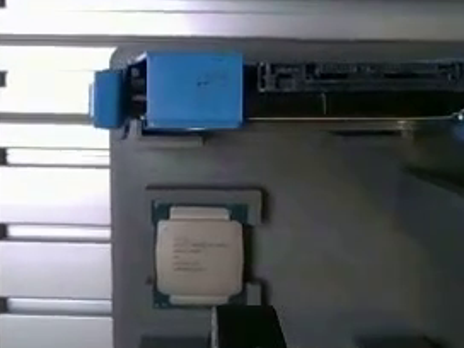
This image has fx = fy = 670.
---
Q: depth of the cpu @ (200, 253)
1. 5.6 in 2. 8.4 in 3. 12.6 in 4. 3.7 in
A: 3
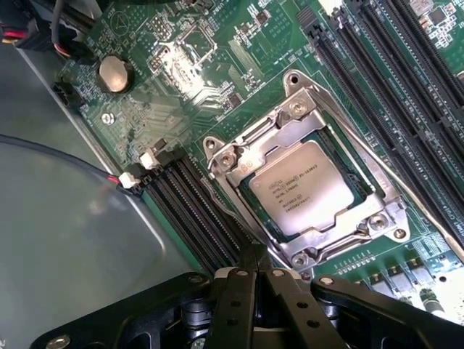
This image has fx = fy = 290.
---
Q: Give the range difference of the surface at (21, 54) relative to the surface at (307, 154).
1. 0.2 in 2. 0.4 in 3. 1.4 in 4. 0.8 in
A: 3
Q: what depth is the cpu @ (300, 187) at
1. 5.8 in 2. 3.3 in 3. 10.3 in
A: 1
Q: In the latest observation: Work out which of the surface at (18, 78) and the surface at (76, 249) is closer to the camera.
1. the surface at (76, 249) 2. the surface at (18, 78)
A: 1
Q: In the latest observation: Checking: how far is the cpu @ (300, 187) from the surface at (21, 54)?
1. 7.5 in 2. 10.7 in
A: 1
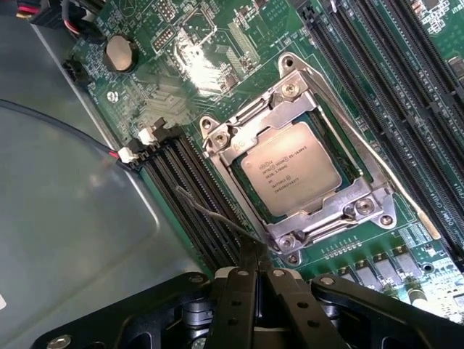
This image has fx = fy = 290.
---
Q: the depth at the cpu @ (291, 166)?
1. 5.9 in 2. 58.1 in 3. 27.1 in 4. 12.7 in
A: 1
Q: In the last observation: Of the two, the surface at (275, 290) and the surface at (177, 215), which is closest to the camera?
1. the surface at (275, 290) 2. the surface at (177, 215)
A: 1
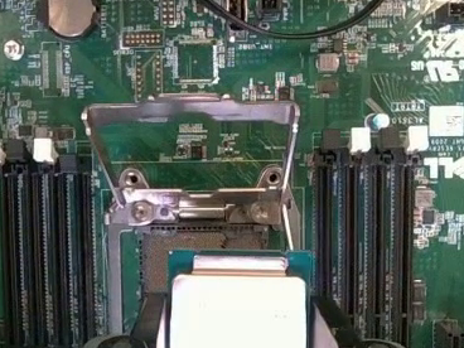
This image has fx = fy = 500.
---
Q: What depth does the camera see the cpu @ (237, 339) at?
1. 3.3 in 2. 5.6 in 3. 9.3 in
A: 2
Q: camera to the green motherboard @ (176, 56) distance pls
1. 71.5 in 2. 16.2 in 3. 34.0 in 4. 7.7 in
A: 4
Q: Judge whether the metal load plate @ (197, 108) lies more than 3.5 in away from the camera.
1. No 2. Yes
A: 2
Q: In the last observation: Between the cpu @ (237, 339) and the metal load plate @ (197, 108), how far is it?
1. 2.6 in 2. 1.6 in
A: 1
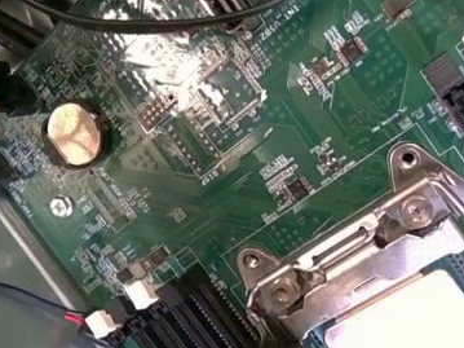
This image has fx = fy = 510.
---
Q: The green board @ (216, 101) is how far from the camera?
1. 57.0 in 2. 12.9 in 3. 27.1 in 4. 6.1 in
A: 4
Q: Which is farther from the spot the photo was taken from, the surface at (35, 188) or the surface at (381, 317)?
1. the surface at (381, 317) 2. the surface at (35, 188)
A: 2
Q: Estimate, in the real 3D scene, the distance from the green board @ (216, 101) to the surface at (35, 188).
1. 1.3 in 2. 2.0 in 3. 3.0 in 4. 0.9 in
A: 3
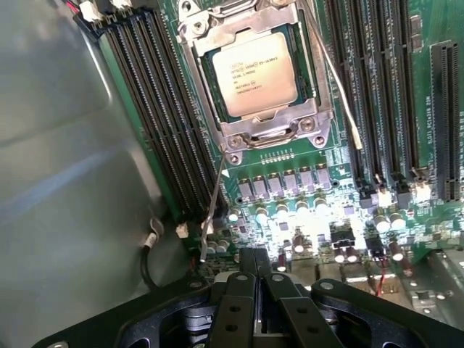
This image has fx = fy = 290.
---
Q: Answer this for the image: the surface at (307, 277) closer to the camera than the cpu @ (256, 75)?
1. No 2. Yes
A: 1
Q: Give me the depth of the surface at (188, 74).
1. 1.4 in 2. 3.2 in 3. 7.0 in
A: 3
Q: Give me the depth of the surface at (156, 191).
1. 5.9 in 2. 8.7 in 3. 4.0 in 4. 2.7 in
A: 2
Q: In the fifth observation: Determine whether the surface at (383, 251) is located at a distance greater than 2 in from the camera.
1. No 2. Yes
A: 2
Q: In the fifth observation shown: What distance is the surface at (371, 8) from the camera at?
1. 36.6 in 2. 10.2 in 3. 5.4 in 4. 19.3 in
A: 3
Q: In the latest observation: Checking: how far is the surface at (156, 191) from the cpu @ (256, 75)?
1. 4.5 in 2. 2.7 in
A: 1
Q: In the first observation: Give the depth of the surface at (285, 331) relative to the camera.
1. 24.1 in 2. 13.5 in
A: 2
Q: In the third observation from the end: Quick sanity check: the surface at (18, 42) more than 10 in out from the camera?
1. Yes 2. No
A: 2
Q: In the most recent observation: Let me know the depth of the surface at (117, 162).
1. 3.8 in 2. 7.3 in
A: 2
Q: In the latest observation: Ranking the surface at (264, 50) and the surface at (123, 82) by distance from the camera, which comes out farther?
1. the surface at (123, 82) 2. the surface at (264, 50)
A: 1
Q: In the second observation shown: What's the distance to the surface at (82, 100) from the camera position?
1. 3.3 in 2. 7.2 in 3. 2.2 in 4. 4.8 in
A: 2
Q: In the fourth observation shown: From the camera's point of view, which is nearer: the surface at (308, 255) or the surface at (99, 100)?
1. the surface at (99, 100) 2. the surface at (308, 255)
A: 2
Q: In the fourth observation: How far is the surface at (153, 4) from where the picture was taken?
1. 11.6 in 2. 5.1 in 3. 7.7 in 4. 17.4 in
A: 3
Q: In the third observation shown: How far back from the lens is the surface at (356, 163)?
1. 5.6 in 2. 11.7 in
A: 1
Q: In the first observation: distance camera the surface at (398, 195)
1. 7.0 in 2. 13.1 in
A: 2
